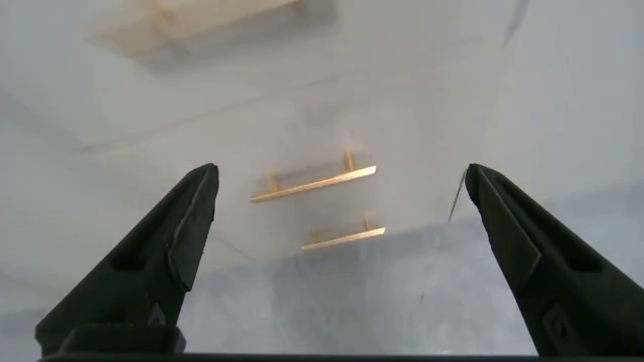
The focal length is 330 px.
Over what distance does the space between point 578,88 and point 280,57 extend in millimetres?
397

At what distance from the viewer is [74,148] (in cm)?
35.6

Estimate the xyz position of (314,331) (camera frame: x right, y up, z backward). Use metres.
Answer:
(-0.014, -0.357, -0.773)

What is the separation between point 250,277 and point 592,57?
0.804 metres

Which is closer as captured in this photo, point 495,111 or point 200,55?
point 200,55

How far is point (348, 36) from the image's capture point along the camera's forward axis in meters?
0.301

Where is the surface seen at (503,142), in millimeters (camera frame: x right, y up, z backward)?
(285, 58, -509)

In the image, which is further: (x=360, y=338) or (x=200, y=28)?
(x=360, y=338)

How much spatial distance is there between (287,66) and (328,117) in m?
0.090

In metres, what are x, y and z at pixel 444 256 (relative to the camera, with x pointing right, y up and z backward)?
(0.289, -0.180, -0.766)

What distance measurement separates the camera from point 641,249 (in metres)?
0.684

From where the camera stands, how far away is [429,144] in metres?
0.478

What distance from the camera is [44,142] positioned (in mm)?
341

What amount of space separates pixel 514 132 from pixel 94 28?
52.4 centimetres

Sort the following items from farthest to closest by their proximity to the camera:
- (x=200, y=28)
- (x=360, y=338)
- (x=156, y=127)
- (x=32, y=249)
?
1. (x=360, y=338)
2. (x=32, y=249)
3. (x=156, y=127)
4. (x=200, y=28)

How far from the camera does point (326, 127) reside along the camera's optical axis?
402 millimetres

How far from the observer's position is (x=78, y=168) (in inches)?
15.22

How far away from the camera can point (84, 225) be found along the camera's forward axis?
0.507m

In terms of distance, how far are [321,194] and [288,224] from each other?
121mm

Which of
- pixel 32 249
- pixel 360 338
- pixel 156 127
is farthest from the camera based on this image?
pixel 360 338

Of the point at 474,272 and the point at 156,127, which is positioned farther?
the point at 474,272

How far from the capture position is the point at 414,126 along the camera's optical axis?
43.3 centimetres

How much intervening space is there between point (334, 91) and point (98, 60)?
8.54 inches
